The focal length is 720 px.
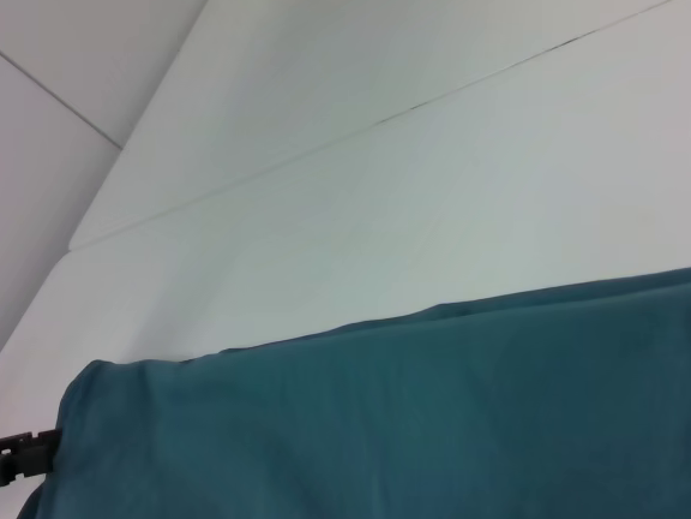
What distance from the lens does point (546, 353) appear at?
11.37 inches

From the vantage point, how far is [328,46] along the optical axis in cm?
70.8

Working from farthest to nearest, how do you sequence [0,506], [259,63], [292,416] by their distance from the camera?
[259,63]
[0,506]
[292,416]

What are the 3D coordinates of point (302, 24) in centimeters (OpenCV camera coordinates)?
(-4.6, -25.4, 79.4)

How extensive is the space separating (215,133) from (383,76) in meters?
0.265

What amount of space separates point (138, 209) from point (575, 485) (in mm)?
662

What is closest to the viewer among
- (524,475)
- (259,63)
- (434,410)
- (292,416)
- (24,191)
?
(524,475)

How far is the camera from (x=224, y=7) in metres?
1.077

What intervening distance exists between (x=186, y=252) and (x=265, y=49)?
29.9 cm

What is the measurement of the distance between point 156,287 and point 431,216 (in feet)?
1.049

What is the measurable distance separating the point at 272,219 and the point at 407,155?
134mm

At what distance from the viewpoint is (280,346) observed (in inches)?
16.81

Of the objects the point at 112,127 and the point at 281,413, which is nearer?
the point at 281,413

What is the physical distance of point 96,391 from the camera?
54.8 cm

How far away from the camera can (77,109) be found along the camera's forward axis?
1.011 metres

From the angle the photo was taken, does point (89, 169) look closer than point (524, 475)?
No

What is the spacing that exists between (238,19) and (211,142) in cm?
28.7

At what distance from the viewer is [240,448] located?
40.5cm

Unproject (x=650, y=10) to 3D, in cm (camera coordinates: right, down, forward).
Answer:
(16.7, -13.6, 40.4)

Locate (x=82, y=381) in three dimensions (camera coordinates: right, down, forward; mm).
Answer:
(-198, 92, 547)

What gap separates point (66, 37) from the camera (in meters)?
1.006

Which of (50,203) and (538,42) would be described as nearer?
(538,42)

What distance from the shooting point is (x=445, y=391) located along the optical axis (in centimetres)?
31.6
